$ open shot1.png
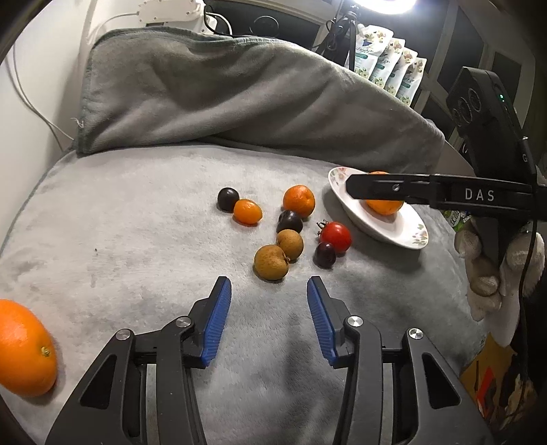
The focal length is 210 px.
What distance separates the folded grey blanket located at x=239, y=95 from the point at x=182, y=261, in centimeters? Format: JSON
{"answer_cm": 26.2}
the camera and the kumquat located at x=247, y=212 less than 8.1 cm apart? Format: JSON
{"answer": false}
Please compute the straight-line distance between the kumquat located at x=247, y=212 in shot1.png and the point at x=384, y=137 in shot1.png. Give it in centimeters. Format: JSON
{"answer_cm": 37.6}
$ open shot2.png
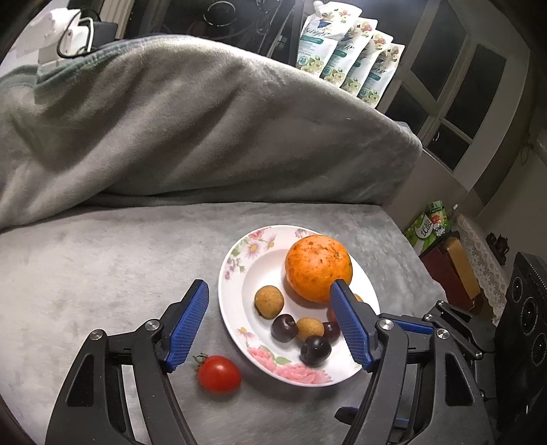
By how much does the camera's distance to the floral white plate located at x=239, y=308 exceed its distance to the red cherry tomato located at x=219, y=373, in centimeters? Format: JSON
{"answer_cm": 4.8}
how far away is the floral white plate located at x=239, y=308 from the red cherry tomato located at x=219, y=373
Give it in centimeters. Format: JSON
{"answer_cm": 6.1}
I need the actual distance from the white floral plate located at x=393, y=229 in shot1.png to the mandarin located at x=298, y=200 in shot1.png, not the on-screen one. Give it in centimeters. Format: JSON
{"answer_cm": 17.2}
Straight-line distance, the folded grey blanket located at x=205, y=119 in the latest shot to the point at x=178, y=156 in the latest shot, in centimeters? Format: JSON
{"answer_cm": 5.1}
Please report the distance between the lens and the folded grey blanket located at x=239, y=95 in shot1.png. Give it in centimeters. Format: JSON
{"answer_cm": 27.8}
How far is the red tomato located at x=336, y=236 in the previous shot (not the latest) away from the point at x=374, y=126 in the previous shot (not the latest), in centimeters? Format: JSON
{"answer_cm": 30.3}
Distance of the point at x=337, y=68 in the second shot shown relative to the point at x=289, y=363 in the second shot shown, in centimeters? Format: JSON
{"answer_cm": 52.3}
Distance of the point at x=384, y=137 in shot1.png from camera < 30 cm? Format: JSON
{"answer": false}
